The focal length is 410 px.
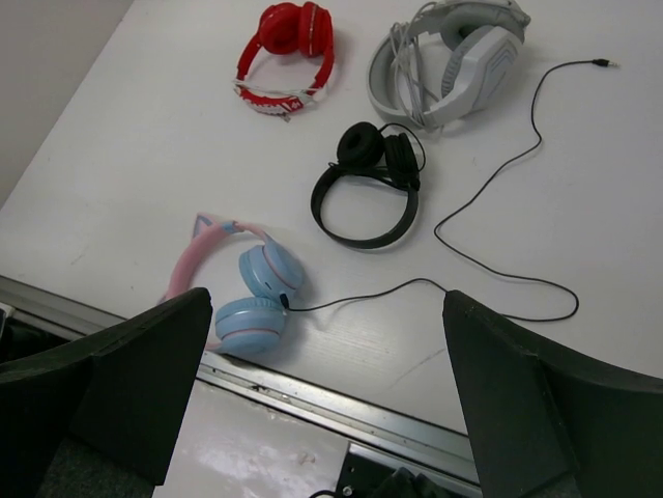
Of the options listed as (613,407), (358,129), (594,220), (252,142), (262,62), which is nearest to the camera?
(613,407)

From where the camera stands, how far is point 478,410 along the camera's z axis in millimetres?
112

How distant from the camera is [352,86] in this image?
66.4 centimetres

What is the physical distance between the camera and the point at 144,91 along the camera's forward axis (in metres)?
0.812

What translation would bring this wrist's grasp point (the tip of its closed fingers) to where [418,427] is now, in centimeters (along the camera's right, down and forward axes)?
(9.1, 18.0, 29.5)

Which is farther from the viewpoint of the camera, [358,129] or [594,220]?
[358,129]

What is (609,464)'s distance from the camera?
0.197 feet

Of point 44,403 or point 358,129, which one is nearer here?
point 44,403

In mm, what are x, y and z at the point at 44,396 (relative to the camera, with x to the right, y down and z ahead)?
(-49, 25, 67)

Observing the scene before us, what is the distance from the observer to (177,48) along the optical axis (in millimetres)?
839

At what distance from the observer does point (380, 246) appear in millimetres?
525

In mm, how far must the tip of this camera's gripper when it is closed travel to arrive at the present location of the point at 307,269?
410

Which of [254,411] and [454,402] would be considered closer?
[454,402]

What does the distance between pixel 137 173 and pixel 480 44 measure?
595 mm

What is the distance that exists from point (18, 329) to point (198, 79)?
52.2 cm

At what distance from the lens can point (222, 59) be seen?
78.3 centimetres

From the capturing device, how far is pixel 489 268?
48.9 cm

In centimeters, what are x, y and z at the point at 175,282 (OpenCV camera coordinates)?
(-23.8, 5.3, 58.5)

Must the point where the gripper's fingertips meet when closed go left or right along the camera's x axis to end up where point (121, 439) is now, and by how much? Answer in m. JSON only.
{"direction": "left", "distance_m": 0.043}

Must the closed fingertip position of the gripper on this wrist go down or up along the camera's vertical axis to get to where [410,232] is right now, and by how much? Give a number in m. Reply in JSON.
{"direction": "up", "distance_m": 0.036}

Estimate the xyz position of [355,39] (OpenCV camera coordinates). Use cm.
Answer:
(2.7, -35.9, 70.5)

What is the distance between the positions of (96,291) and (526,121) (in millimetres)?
695

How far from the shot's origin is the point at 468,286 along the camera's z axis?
1.598ft

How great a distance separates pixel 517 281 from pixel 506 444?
41.7 centimetres

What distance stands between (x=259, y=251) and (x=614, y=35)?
57.7cm

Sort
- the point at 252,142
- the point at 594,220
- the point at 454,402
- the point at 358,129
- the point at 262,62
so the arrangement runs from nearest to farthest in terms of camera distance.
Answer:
1. the point at 454,402
2. the point at 594,220
3. the point at 358,129
4. the point at 252,142
5. the point at 262,62

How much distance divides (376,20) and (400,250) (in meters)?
0.441
